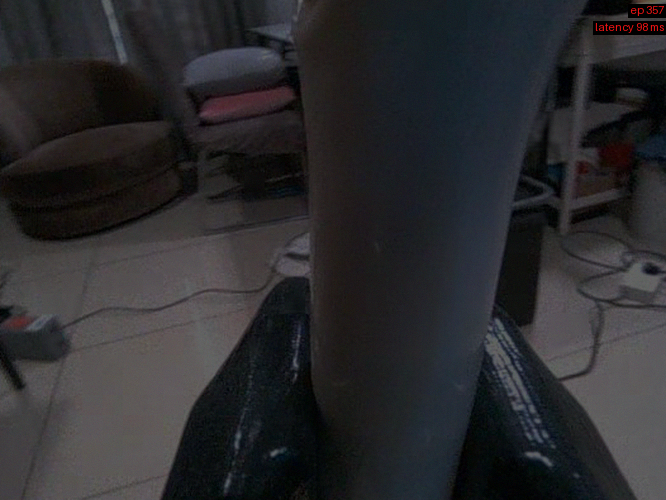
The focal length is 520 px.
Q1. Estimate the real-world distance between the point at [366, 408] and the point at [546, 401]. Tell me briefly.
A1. Just about 2.1 centimetres.

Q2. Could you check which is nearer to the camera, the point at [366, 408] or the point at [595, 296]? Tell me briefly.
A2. The point at [366, 408] is closest.

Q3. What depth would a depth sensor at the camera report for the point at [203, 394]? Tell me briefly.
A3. Looks like 6.4 centimetres.

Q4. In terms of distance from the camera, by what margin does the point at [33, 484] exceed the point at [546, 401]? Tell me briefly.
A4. 91.5 centimetres farther.

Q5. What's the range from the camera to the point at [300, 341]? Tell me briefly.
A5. Approximately 6.7 centimetres.

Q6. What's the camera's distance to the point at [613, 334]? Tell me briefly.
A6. Roughly 117.5 centimetres from the viewpoint.

